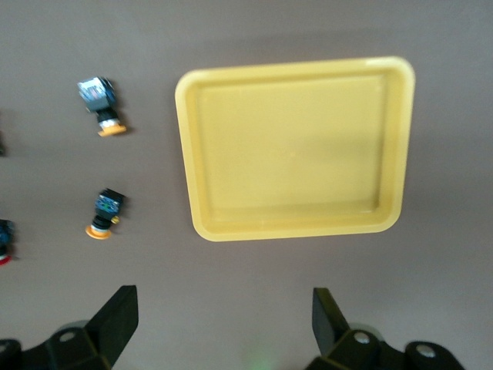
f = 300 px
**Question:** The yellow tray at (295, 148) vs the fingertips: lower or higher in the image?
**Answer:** In the image, the yellow tray at (295, 148) appears higher than the fingertips.

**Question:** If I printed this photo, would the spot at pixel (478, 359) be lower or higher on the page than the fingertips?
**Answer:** The spot at pixel (478, 359) is lower in the photo.

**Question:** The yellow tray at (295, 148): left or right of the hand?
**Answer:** Should be right.

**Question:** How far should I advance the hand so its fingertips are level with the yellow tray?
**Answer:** That'd be 31.3 cm.

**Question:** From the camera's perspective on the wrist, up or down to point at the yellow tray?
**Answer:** Head up to aim at the yellow tray.

